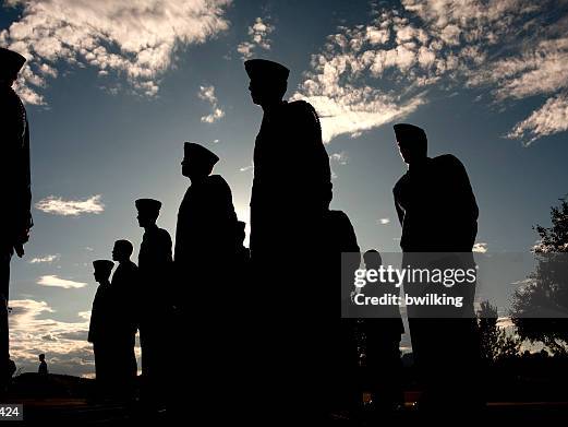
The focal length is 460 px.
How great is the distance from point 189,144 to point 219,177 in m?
0.72

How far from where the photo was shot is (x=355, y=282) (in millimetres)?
6632

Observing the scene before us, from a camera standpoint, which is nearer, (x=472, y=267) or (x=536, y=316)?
(x=472, y=267)

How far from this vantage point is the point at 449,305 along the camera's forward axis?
3.94 m

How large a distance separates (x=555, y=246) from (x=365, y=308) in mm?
33100

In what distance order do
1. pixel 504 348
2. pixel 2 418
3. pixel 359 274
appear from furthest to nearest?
pixel 504 348 → pixel 359 274 → pixel 2 418

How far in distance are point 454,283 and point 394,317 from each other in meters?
3.76

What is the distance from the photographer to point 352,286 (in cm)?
605

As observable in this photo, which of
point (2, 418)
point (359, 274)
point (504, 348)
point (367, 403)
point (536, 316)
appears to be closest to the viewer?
point (2, 418)

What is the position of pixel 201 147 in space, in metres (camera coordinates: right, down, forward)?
(-1.08, -0.85, 5.95)

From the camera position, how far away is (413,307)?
412cm

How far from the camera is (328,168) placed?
139 inches

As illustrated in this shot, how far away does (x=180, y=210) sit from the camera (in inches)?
221

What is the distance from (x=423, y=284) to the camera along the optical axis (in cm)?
404

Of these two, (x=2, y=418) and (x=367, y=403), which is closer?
(x=2, y=418)

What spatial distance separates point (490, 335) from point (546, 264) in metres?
26.5

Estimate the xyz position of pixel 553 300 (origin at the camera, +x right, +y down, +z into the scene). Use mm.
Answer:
(18692, 6053, 31936)

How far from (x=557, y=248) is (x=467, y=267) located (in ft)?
117

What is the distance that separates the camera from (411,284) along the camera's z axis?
4.15 metres

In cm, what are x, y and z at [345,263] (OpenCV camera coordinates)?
(56, 46, 423)

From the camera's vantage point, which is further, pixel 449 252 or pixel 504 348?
pixel 504 348

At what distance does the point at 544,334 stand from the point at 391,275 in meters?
28.7

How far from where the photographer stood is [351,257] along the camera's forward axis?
4.82m
